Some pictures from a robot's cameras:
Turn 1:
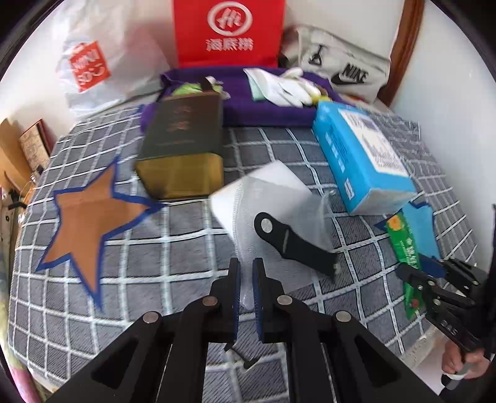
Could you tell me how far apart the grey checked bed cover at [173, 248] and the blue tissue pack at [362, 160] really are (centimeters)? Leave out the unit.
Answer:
20
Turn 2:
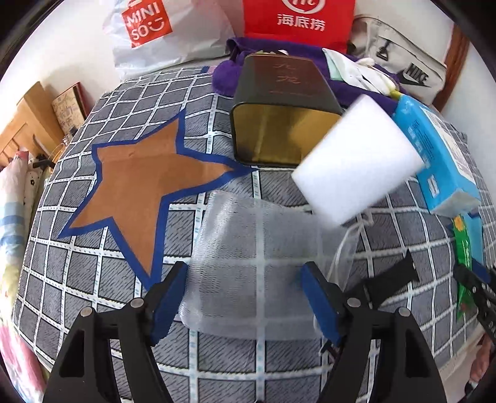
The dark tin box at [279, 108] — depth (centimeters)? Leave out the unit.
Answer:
11
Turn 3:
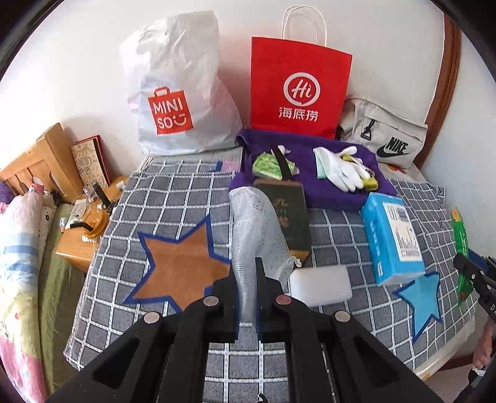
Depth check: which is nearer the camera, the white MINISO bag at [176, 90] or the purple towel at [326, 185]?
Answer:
white MINISO bag
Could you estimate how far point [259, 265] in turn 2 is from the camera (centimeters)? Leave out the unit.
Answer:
12
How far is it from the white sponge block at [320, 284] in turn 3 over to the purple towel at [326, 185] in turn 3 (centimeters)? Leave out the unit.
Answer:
22
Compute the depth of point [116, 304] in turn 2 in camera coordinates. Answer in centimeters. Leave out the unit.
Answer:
11
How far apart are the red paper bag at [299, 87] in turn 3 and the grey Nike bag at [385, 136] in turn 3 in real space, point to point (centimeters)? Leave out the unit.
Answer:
28
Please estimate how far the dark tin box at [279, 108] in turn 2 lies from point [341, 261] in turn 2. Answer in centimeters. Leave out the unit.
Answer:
11
